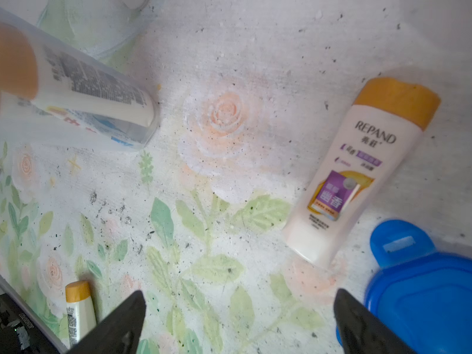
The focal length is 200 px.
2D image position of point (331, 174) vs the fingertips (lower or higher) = Higher
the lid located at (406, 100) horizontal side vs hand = Right
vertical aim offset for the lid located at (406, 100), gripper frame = Up 8cm
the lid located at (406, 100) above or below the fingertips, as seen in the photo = Above
